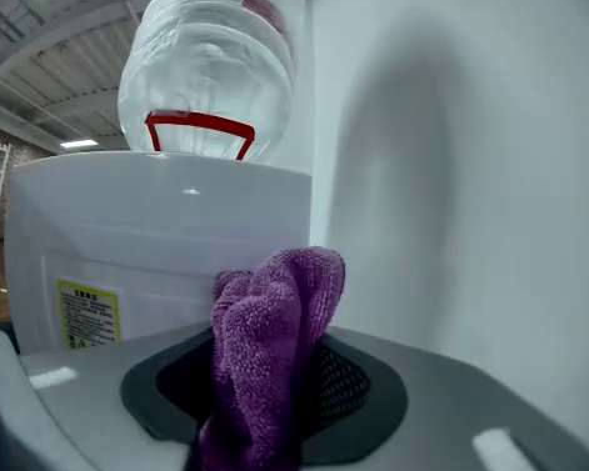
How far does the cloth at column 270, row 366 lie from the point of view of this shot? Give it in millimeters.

65

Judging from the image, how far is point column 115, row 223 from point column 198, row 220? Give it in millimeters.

60

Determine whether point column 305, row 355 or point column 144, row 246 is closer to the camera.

point column 305, row 355

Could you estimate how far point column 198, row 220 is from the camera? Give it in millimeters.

113

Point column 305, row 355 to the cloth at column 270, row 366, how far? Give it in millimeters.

23

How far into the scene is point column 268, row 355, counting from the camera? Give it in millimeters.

66

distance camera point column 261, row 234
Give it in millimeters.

124

